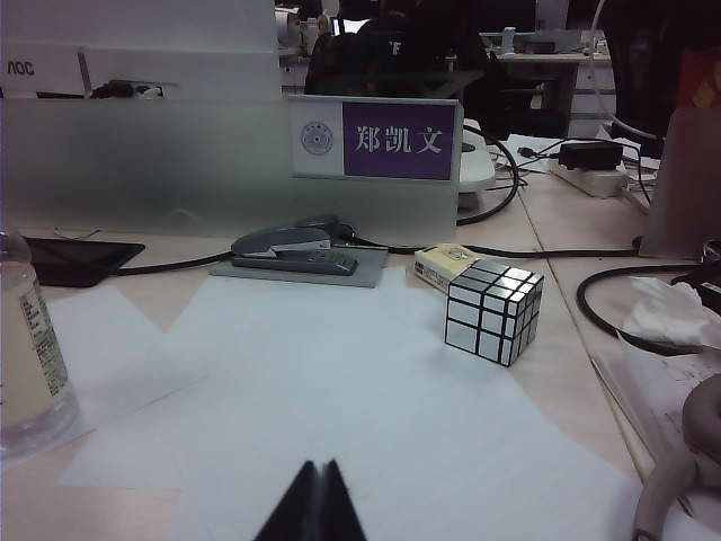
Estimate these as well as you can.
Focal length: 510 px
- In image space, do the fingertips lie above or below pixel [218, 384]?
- The fingertips appear below pixel [218, 384] in the photo.
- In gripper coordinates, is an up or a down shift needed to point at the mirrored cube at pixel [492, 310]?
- Shift down.
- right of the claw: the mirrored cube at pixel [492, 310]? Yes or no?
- Yes
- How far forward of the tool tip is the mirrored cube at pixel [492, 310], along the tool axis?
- 10.0in in the pointing direction.
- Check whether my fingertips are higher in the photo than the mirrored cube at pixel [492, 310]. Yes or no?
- No.
